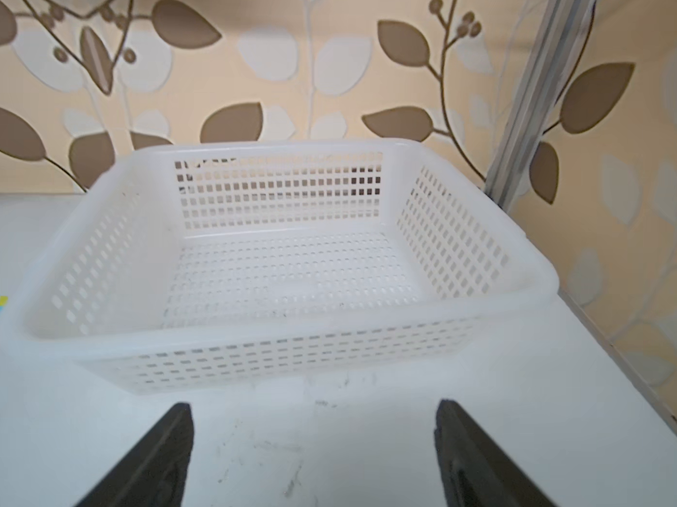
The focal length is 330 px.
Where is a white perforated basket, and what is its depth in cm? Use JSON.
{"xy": [233, 260], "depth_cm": 38.0}
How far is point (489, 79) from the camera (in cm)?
46.6
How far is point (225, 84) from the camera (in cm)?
45.7
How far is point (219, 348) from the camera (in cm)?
20.7
